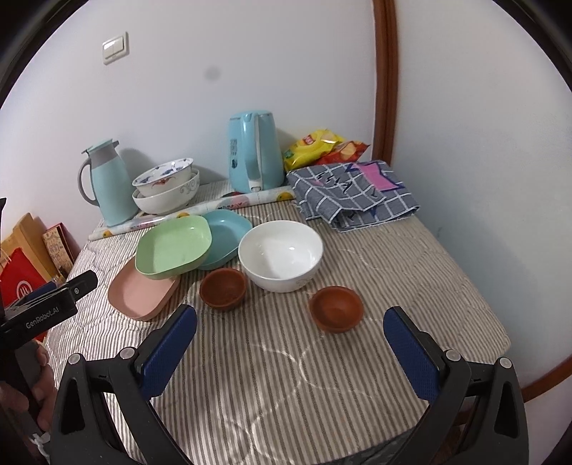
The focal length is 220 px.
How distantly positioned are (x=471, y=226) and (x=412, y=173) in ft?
0.866

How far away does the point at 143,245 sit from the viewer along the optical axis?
339 millimetres

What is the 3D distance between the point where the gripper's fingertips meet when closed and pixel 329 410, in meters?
0.174

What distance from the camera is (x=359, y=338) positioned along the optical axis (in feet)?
0.866

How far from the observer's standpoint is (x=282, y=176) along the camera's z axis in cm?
55.6

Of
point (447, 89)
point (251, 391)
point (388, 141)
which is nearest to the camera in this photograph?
point (251, 391)

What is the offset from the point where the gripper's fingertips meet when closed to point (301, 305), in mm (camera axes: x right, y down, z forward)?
(15, 51, 178)

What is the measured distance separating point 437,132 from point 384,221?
0.996 feet

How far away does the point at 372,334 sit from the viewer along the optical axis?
266 mm

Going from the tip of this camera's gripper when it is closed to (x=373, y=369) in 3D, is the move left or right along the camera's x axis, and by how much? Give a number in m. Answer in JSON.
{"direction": "right", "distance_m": 0.103}

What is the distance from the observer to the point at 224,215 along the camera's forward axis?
17.62 inches

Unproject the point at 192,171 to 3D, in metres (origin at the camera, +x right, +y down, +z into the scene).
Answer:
(-0.269, -0.199, 0.542)

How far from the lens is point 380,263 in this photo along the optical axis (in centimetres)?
36.3

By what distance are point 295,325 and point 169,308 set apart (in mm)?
202

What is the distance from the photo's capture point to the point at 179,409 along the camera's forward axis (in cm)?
18.8

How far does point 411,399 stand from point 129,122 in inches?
34.30

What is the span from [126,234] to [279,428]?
55.1 cm

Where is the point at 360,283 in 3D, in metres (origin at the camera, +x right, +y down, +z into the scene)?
(0.111, 0.063, 0.334)

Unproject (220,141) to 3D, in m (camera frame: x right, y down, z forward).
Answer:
(-0.207, -0.301, 0.575)

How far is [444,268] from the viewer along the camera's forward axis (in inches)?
13.53

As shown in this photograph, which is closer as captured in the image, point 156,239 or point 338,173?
point 156,239

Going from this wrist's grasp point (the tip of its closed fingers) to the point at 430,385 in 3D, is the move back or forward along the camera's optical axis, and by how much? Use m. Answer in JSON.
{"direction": "back", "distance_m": 0.072}

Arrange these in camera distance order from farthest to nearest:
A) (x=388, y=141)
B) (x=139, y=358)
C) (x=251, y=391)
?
(x=388, y=141) > (x=251, y=391) > (x=139, y=358)

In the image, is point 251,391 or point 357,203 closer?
point 251,391

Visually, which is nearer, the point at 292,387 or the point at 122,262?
the point at 292,387

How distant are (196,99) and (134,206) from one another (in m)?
0.352

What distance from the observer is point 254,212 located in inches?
19.27
